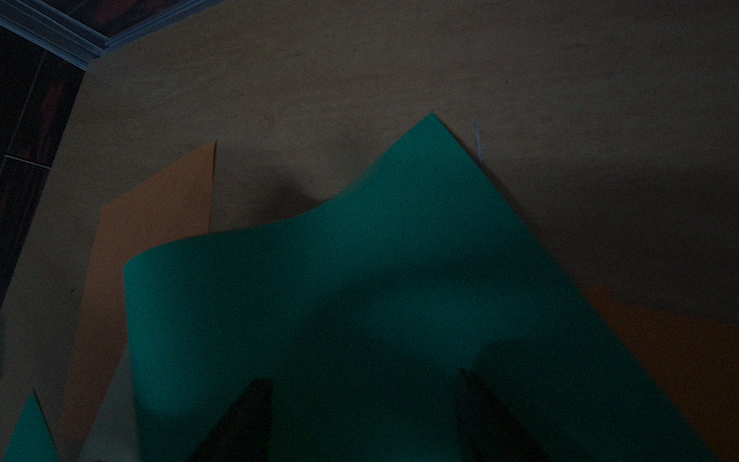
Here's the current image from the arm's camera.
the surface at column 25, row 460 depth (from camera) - 25.9 cm
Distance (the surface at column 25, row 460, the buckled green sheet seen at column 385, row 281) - 39.2 cm
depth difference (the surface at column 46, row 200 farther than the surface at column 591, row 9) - 30.2 cm
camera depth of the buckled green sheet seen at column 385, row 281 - 11.3 cm
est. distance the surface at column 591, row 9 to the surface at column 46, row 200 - 62.3 cm
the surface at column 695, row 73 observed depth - 8.8 cm
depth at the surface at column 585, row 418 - 8.1 cm
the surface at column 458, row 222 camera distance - 10.6 cm
